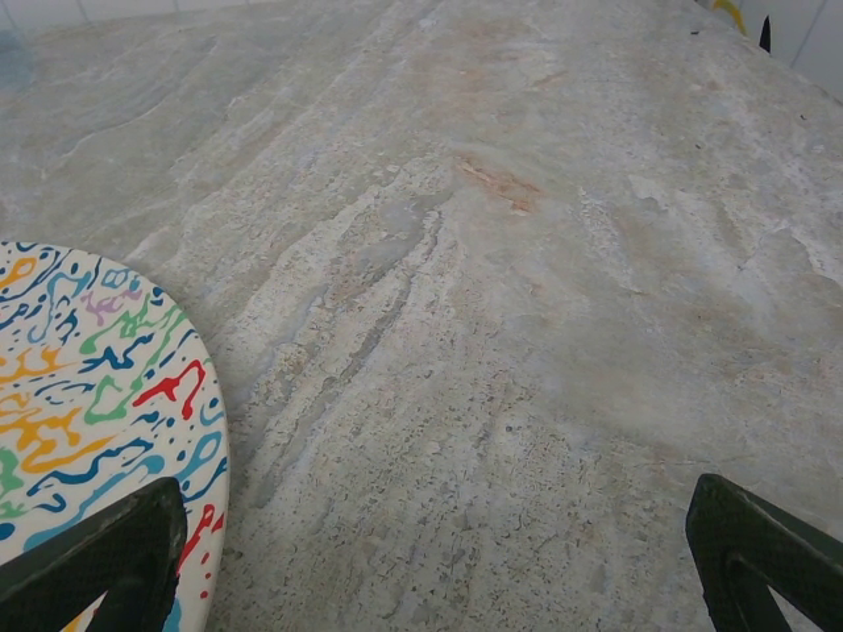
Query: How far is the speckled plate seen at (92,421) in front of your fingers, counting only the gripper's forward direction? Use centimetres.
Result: 4.8 centimetres
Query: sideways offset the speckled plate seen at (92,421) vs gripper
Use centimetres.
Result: Left 9.9 centimetres
